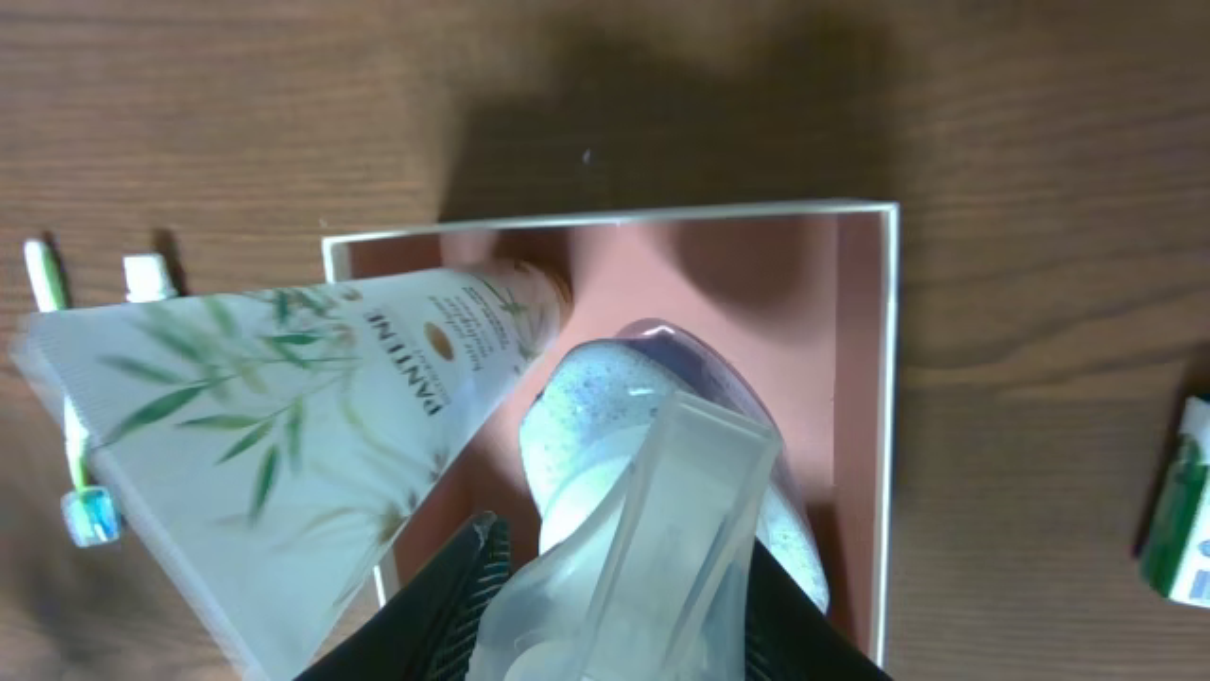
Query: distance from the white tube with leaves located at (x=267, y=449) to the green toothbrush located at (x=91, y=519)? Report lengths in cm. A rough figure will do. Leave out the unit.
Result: 36
